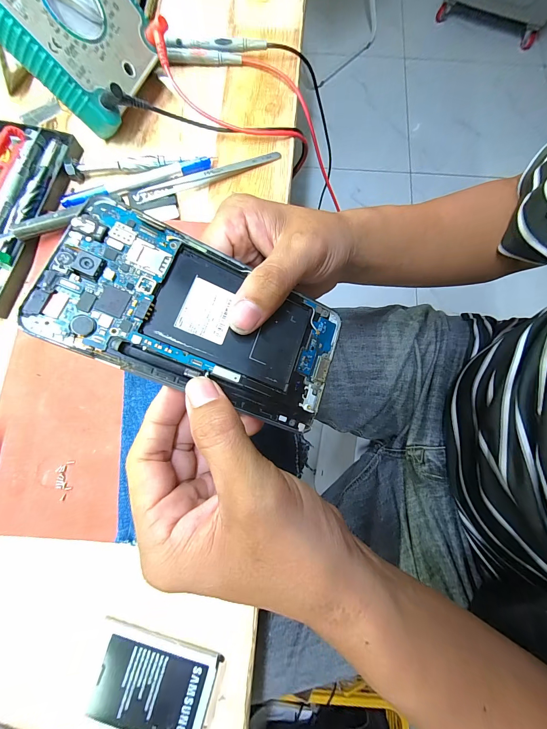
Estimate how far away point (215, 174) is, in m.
0.259
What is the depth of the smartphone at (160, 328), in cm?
15.6
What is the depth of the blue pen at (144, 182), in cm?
25.9
